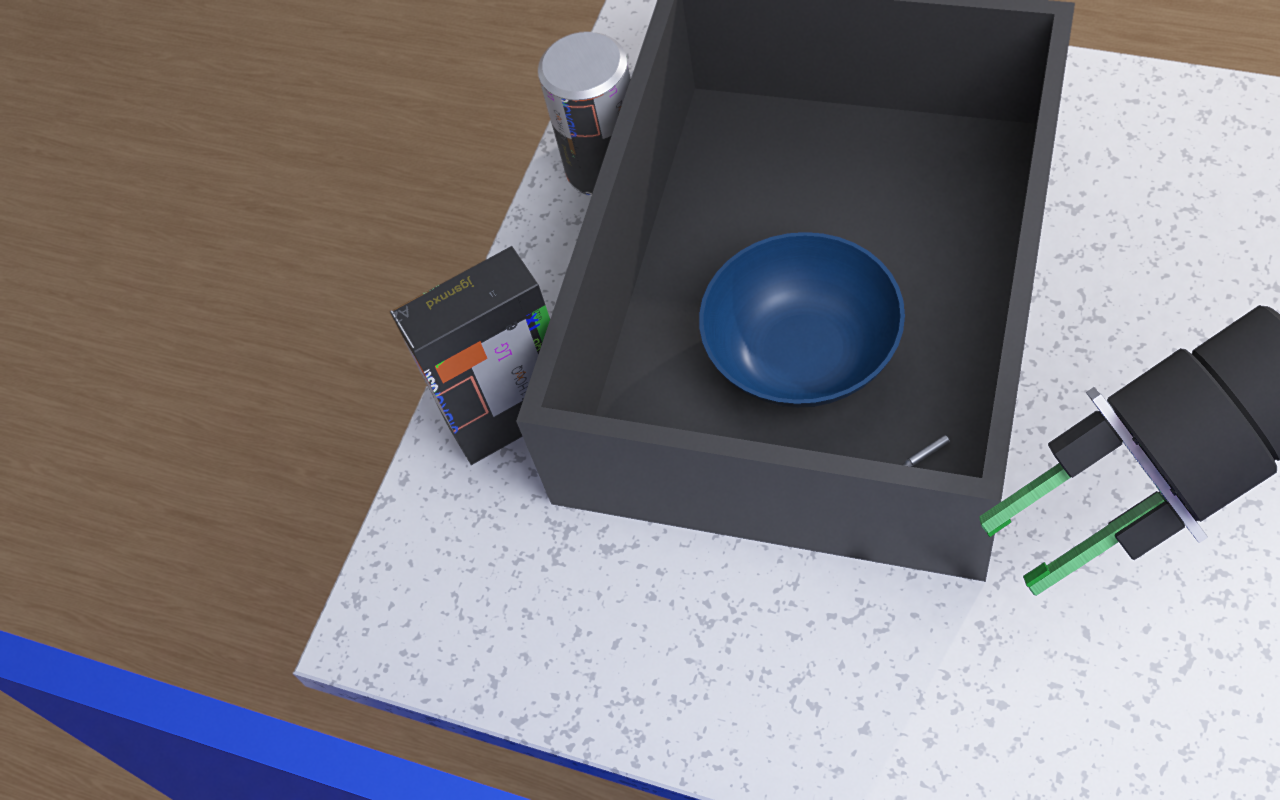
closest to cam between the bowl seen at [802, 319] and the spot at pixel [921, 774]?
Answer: The spot at pixel [921, 774]
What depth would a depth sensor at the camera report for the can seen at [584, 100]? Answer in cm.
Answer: 103 cm
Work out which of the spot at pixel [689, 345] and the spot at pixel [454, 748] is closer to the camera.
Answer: The spot at pixel [689, 345]
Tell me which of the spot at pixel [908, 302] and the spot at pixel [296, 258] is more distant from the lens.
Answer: The spot at pixel [296, 258]
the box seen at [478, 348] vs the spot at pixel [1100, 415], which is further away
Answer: The box seen at [478, 348]
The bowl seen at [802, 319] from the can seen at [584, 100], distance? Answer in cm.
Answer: 22 cm
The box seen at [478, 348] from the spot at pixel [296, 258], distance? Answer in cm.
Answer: 132 cm
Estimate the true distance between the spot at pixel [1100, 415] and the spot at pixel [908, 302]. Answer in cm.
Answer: 29 cm
